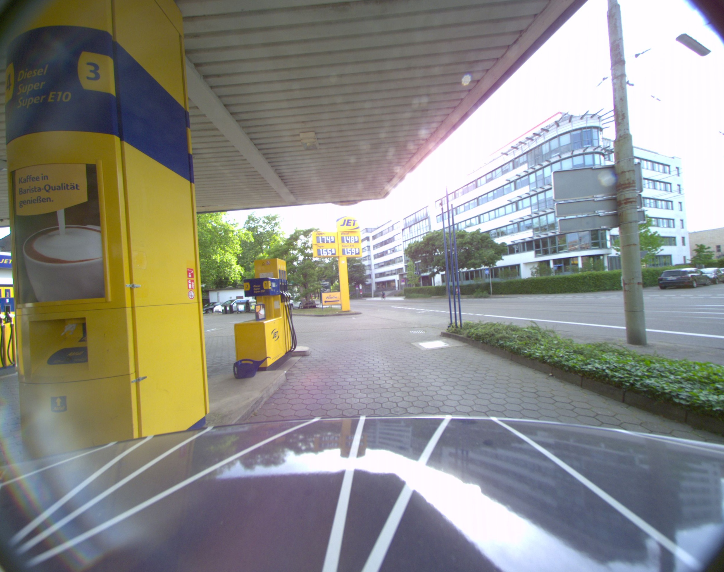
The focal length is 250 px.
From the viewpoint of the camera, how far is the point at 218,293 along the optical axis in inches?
1405

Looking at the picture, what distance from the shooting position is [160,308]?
2.30 meters

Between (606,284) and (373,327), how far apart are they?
2457cm

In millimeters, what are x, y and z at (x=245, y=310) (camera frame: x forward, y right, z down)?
(27053, -12573, 2284)

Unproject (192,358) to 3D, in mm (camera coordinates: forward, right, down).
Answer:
(2552, -1714, 700)

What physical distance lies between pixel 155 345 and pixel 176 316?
1.12ft

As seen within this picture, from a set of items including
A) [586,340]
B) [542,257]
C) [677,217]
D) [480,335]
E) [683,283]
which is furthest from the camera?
[677,217]

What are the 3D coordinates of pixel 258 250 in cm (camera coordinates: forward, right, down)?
(5745, -2376, -871)

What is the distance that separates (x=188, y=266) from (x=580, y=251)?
4023 cm

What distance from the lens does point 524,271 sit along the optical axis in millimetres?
37001

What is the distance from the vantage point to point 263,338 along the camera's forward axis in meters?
4.63

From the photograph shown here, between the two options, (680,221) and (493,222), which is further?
(680,221)

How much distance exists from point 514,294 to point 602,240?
42.3 ft

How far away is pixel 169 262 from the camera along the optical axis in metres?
2.44

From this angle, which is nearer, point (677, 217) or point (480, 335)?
point (480, 335)

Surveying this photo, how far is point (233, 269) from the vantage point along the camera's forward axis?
36.1 m

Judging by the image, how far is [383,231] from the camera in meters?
76.6

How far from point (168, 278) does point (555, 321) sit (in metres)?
13.6

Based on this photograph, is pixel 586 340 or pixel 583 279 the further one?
pixel 583 279

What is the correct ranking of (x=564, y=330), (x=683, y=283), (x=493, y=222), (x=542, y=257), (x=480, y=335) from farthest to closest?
(x=493, y=222)
(x=542, y=257)
(x=683, y=283)
(x=564, y=330)
(x=480, y=335)

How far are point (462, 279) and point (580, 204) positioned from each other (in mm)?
44056

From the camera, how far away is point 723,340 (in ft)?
21.9

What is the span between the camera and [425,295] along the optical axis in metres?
39.6
